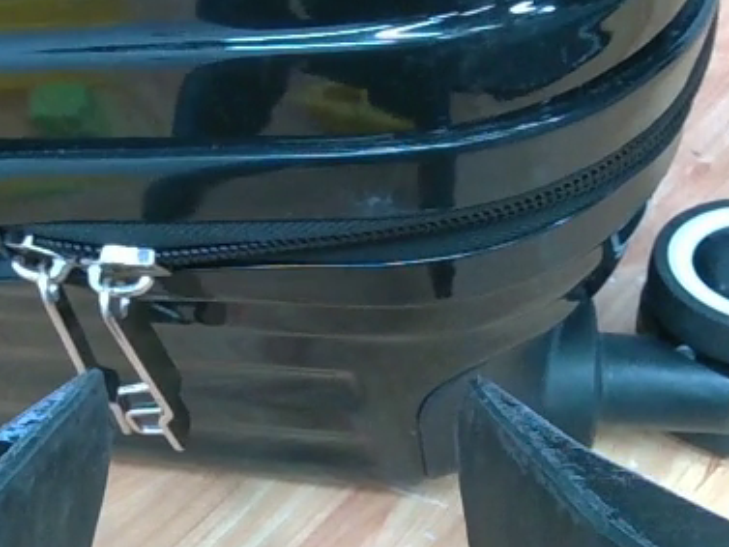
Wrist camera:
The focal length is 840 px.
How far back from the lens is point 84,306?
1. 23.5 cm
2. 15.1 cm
2

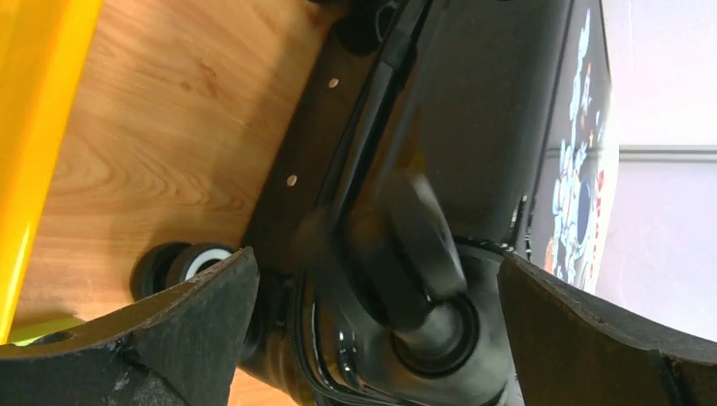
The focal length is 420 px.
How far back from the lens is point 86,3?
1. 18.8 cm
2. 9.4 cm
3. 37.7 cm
1

